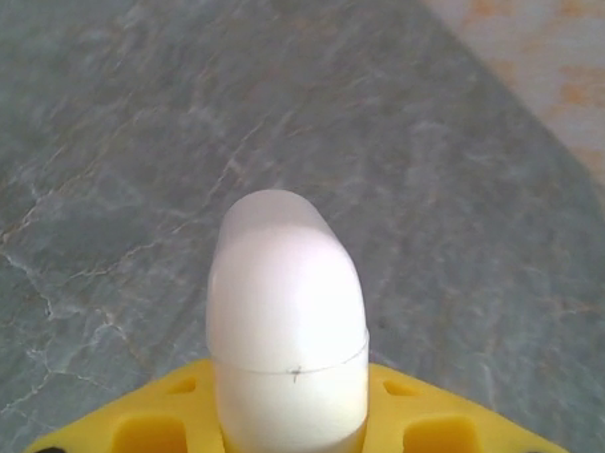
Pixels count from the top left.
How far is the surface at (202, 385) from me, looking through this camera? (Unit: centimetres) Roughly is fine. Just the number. 8
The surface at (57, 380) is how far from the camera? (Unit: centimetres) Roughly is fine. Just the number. 22
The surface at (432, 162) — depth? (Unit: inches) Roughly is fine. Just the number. 17
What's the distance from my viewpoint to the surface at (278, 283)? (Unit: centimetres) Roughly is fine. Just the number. 6
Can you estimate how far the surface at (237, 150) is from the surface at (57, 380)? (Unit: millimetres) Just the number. 170
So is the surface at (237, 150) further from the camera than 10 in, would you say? yep
